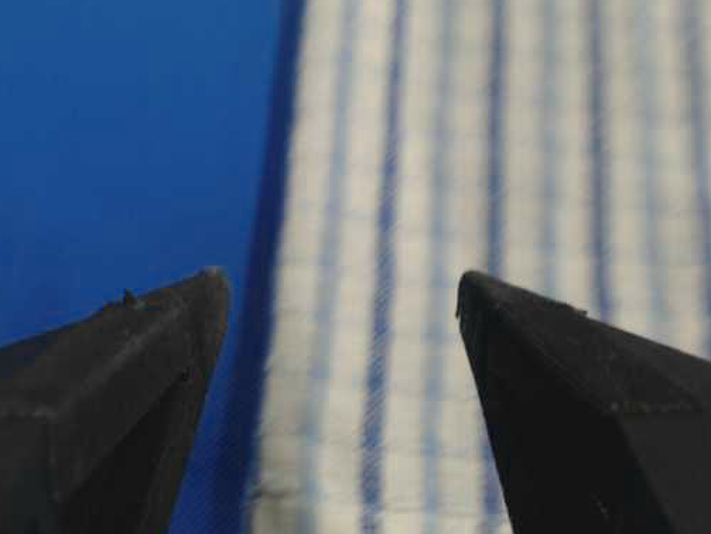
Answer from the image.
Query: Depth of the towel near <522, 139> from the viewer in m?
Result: 0.232 m
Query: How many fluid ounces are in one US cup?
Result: There are 8 fluid ounces in one US cup.
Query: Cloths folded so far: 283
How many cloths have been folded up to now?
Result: 283 cloths
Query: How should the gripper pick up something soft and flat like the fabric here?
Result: Pinch an edge gently
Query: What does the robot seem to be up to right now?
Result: Possibly reaching for the striped cloth
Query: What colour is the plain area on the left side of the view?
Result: Blue
